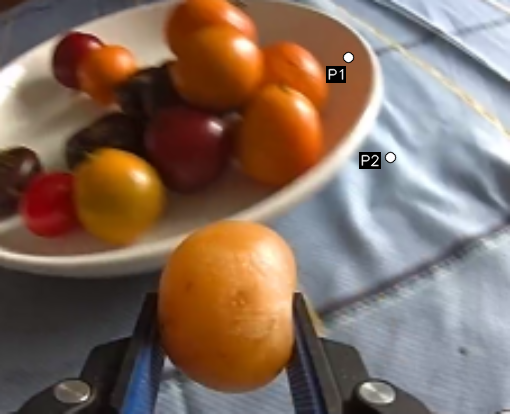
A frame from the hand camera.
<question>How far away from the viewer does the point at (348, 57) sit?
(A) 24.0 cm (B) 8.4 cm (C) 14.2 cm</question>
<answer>A</answer>
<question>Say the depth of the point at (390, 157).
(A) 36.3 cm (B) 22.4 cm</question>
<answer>B</answer>
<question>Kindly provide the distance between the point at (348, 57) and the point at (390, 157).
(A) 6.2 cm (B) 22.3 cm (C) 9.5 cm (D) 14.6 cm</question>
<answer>A</answer>
